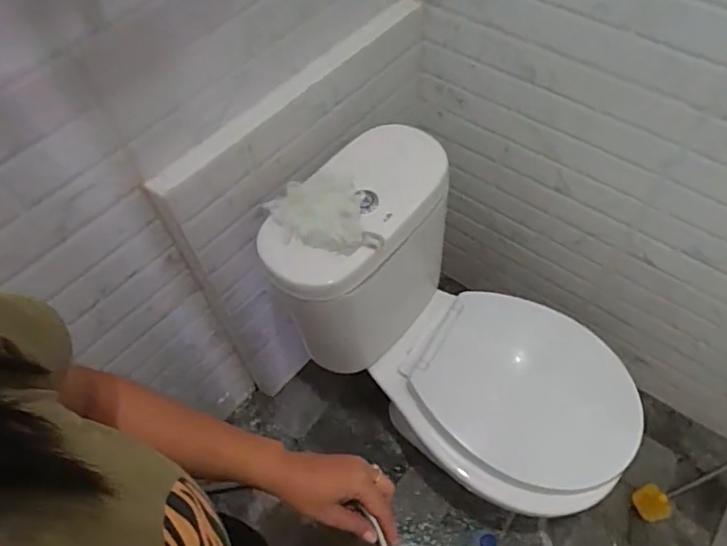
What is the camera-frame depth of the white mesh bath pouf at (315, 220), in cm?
84.6
